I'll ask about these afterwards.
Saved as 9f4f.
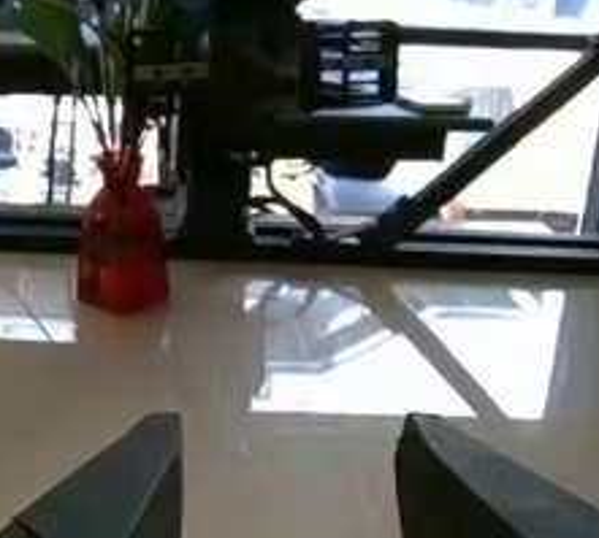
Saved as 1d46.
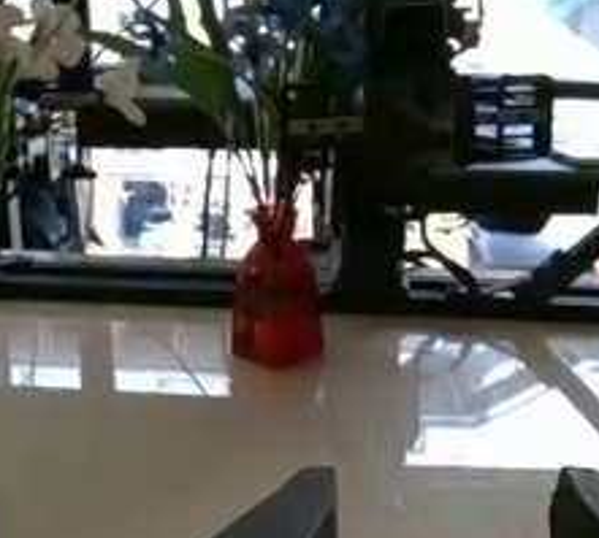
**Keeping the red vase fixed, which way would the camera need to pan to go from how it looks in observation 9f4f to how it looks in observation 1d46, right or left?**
Left.

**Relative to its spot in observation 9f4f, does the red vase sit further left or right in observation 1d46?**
Right.

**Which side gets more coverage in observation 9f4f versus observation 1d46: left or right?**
Right.

